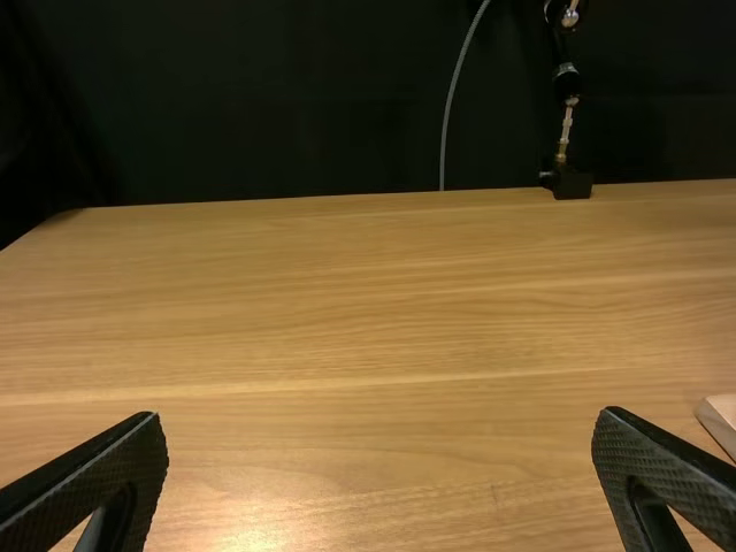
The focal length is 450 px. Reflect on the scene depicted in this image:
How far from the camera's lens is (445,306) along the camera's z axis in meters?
0.384

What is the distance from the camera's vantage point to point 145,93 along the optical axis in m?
0.619

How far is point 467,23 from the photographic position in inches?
23.47

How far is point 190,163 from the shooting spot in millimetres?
671

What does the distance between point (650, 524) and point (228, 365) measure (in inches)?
11.98

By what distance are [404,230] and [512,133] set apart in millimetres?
282

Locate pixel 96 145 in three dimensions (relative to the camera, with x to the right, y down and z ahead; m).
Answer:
(-0.403, -0.188, 0.650)

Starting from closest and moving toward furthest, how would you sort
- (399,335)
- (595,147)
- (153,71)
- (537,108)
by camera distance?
(399,335)
(153,71)
(537,108)
(595,147)

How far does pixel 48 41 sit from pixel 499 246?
24.75 inches

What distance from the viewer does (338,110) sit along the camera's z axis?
25.45 inches

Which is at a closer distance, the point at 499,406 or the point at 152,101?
the point at 499,406

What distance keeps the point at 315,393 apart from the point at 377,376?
0.146ft

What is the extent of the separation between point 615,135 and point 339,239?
19.27 inches

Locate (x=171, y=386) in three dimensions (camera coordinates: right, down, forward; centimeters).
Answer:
(-14.0, 7.9, 31.4)

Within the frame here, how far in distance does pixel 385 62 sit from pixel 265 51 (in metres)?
0.164

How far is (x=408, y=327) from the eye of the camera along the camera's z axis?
36.2cm

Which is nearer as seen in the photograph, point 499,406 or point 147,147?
point 499,406

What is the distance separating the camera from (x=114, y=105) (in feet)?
2.046

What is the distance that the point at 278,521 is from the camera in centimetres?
22.7

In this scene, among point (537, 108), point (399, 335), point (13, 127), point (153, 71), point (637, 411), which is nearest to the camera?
point (637, 411)

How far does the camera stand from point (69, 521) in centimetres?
5.8

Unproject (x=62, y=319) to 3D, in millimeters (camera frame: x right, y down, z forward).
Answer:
(-269, 40, 388)

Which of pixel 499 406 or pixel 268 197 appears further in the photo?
pixel 268 197
